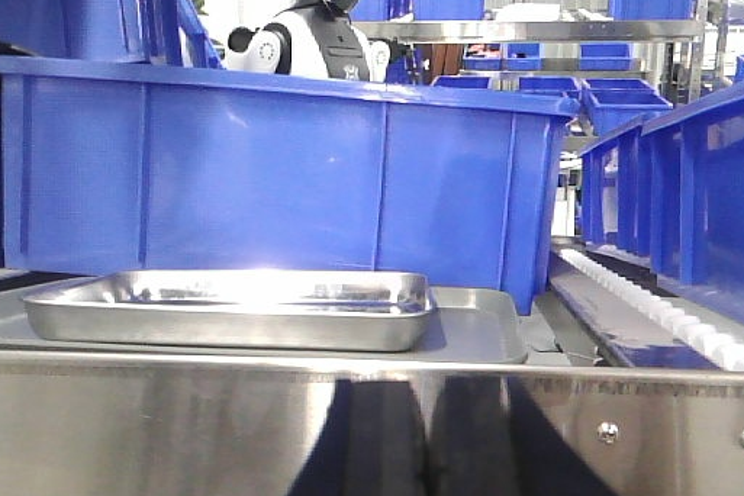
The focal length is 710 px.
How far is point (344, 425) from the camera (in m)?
0.101
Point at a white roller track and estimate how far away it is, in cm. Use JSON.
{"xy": [725, 353], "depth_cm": 40.0}
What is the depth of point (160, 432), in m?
0.308
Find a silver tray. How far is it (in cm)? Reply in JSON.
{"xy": [306, 313], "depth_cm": 36.9}
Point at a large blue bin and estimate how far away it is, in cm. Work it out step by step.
Pixel: (142, 167)
Edge pixels: (5, 158), (550, 204)
Span in pixels = sqrt((550 - 5)**2 + (204 - 158)**2) = 547 px
True span ~ 43.5 cm
Distance = focal length * true span / span in pixels = 710 * 43.5 / 547 = 56.5 cm
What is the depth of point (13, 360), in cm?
30.1
